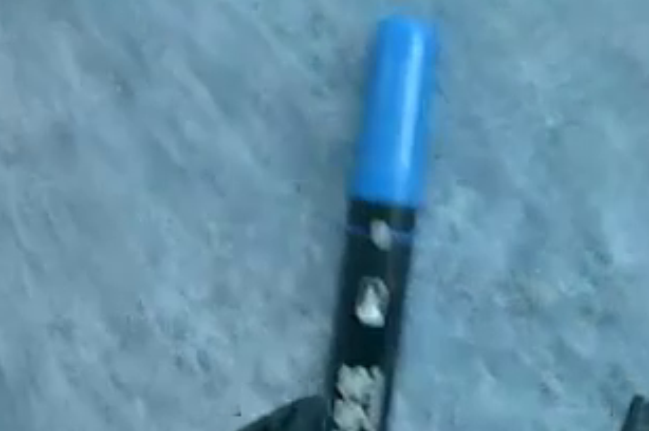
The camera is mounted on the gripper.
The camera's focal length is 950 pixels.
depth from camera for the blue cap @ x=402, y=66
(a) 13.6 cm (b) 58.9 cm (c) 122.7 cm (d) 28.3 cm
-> (a) 13.6 cm
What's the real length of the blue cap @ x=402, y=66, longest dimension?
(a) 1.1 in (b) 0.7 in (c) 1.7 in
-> (a) 1.1 in
